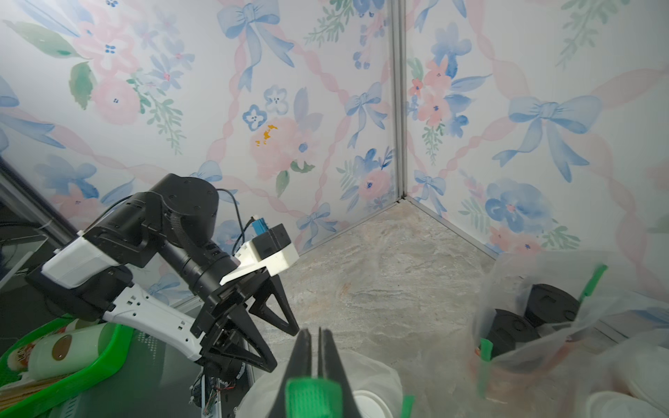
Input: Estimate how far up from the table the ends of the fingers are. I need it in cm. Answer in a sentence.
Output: The drop is 50.3 centimeters.
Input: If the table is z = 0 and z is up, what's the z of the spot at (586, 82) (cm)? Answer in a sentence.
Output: Its height is 41.9 centimeters.
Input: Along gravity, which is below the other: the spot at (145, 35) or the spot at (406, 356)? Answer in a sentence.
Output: It's the spot at (406, 356).
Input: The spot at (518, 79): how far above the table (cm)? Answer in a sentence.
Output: Its height is 41.7 centimeters.
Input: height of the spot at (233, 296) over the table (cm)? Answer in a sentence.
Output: It's 38.9 centimeters up.
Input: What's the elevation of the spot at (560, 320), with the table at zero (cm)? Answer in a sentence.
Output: Its height is 17.8 centimeters.
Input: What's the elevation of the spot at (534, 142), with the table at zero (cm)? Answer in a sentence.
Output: It's 30.6 centimeters up.
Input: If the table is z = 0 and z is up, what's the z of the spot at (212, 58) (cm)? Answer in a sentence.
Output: Its height is 58.7 centimeters.
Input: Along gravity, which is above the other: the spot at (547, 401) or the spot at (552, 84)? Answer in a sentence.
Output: The spot at (552, 84) is higher.
